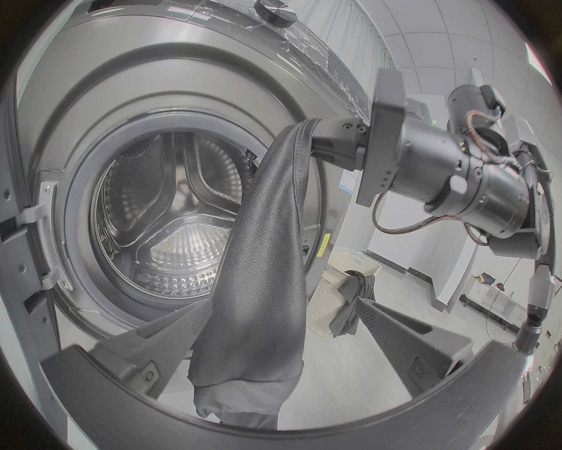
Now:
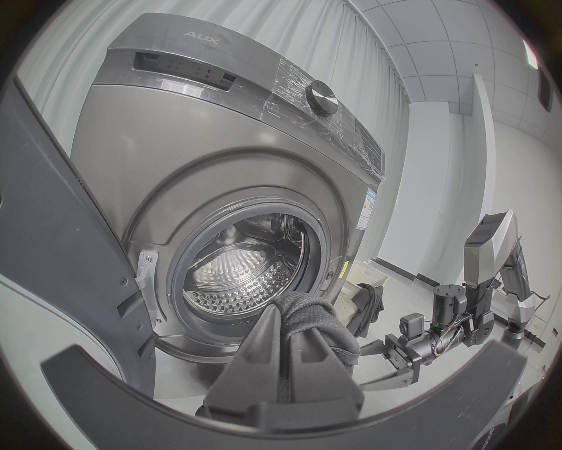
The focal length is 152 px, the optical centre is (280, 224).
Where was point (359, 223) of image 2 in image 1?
[342, 181]
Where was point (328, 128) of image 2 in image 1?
[284, 36]
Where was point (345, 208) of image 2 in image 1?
hidden
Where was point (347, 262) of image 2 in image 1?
[327, 235]
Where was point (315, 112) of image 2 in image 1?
[265, 20]
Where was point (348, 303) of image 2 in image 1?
[333, 294]
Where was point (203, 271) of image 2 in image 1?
[160, 248]
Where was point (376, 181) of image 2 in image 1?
hidden
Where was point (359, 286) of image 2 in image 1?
[347, 273]
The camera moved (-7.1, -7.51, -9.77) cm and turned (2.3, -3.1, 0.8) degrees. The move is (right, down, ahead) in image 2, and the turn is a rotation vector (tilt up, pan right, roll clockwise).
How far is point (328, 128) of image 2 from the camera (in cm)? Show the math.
In image 1: (284, 36)
Lens distortion: too large to triangulate
Depth ≈ 22.0 cm
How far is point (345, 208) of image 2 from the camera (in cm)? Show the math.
In image 1: hidden, so can't triangulate
Depth ≈ 32.7 cm
